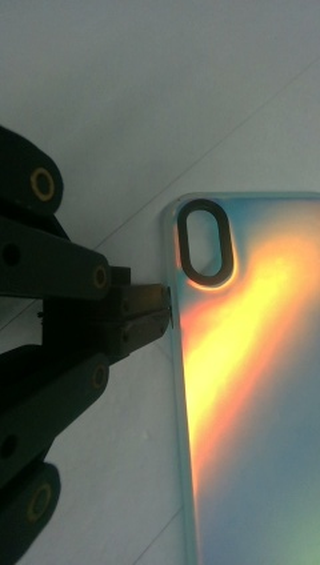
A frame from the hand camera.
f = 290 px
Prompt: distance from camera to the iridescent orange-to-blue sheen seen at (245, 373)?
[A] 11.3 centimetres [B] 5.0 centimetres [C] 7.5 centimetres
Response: A

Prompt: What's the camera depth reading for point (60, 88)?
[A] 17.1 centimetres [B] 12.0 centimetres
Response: B

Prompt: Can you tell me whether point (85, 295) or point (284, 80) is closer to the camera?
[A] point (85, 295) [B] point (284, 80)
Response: A

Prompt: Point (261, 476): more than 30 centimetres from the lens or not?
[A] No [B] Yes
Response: A

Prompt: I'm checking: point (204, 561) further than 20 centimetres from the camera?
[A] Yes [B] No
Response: B

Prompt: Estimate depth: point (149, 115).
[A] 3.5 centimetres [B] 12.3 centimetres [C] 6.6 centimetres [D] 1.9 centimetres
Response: B

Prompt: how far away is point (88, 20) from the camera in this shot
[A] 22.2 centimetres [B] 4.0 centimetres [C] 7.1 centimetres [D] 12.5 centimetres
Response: D

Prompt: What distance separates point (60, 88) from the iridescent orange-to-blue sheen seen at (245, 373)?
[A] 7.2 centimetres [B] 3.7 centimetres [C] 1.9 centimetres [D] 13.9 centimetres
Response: D

